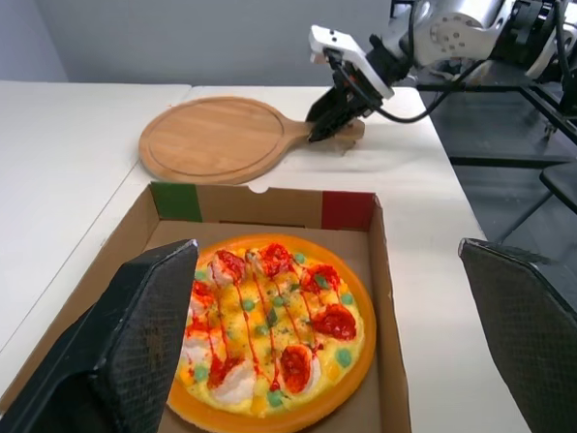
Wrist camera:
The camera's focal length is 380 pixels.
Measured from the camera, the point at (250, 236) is 35cm away.
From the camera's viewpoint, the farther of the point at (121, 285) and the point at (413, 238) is the point at (413, 238).
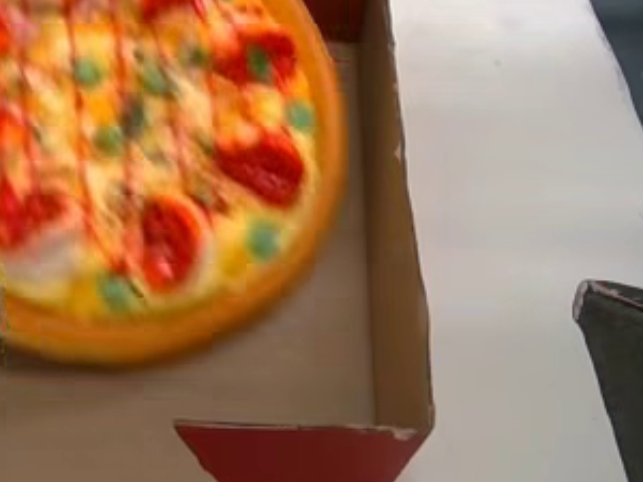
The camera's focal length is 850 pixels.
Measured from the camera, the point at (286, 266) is 27cm away.
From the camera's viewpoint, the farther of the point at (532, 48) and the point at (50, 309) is the point at (532, 48).
